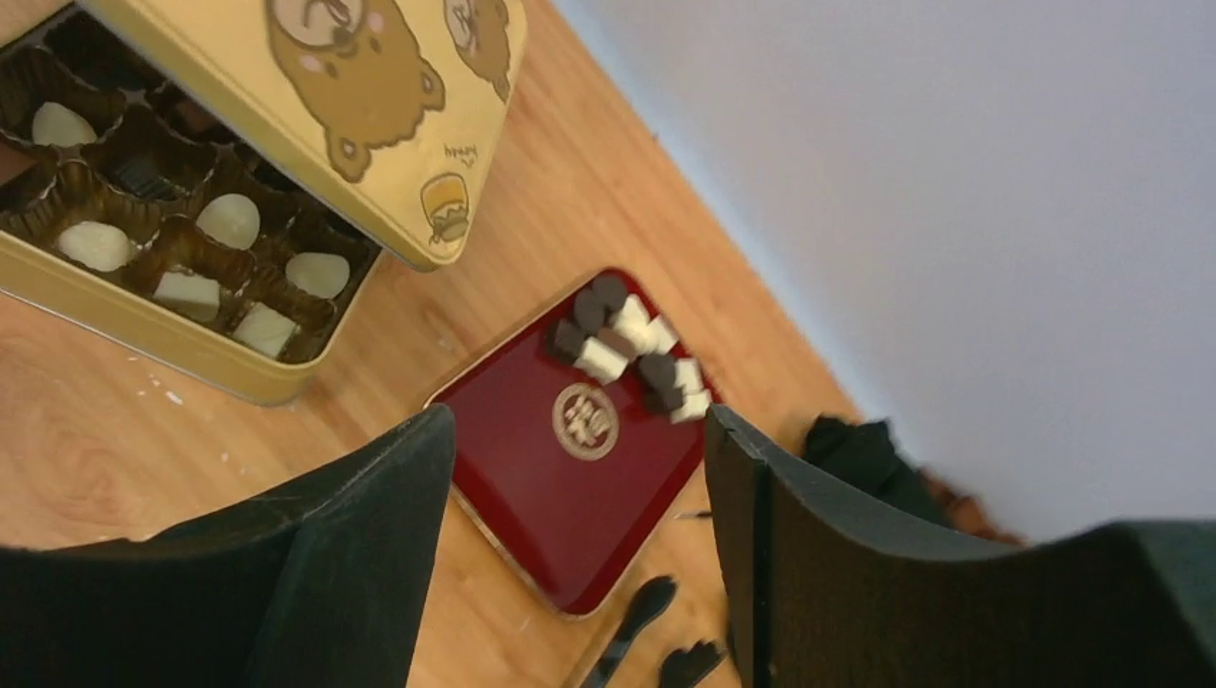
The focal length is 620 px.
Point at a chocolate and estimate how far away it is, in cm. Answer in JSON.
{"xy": [610, 287], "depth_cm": 49.0}
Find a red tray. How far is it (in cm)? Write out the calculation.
Position in the image: (568, 509)
Endpoints: (489, 354), (645, 540)
Size in the image = sqrt((645 - 489)^2 + (540 - 354)^2) = 243 px
Physical size ≈ 16.7 cm
Distance from the camera = focal length * physical size / size in the image = 620 * 16.7 / 243 = 42.6 cm
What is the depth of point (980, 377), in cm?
62.2
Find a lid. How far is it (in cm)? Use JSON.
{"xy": [356, 85], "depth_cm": 22.6}
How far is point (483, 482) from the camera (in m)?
0.383
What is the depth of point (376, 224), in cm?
23.3
